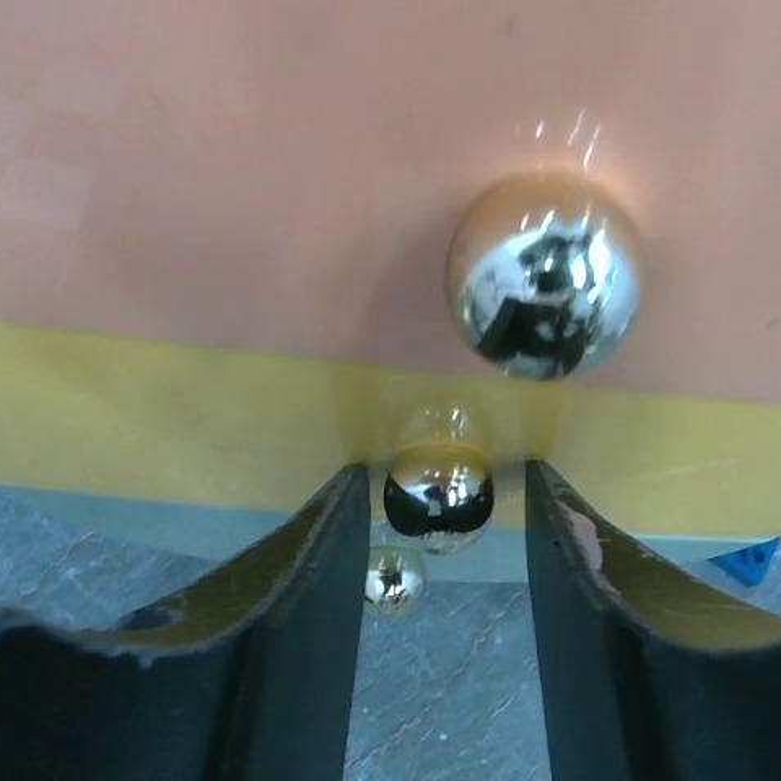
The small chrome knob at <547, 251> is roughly 25 millimetres across.
